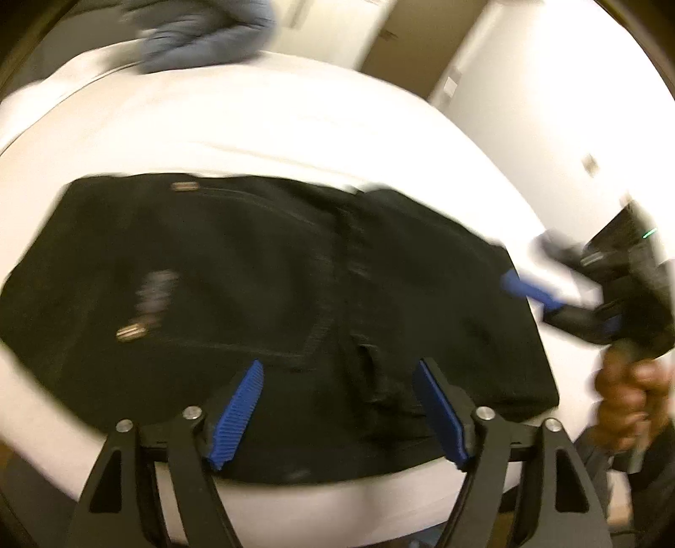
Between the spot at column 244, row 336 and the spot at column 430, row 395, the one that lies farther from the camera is the spot at column 244, row 336.
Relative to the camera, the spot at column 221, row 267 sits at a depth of 6.4 in.
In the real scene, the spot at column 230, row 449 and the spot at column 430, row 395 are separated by 2.9 in, point to point.
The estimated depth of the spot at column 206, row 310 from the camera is 5.7 in.
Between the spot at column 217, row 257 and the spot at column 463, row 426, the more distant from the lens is the spot at column 217, row 257.
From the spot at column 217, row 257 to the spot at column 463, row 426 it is 6.7 in.
